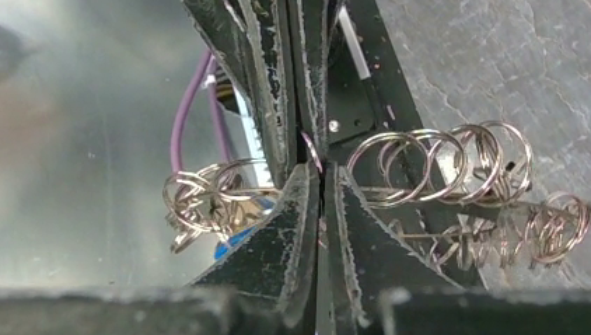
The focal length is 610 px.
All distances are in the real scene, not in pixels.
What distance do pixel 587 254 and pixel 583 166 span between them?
0.071m

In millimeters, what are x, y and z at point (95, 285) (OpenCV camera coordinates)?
(-181, 106, 575)

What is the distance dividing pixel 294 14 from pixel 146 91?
1.622 ft

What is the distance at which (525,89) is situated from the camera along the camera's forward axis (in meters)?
0.513

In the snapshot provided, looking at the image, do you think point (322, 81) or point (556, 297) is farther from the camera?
point (322, 81)

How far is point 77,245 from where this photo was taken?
0.590m

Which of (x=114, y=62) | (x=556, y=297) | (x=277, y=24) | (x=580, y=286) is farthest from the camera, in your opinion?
(x=114, y=62)

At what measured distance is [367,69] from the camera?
558mm

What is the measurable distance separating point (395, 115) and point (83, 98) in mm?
322

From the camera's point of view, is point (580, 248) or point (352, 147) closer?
point (580, 248)

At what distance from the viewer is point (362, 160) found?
53.5 centimetres

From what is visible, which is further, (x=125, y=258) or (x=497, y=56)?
(x=125, y=258)

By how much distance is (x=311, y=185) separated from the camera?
0.129 m

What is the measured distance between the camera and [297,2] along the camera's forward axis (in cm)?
14.1

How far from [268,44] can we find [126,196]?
47.5cm

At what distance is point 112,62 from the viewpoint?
2.070 ft

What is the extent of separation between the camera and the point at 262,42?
0.463 ft

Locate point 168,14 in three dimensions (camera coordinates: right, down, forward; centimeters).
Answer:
(-13.2, -16.0, 62.7)

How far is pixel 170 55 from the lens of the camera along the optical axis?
614mm

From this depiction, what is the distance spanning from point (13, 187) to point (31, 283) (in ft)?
0.331

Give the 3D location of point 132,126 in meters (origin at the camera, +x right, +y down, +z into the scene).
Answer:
(-0.160, -0.042, 0.606)

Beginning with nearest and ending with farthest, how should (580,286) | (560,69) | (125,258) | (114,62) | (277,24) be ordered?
(277,24)
(580,286)
(560,69)
(125,258)
(114,62)

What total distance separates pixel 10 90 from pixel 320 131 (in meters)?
0.602
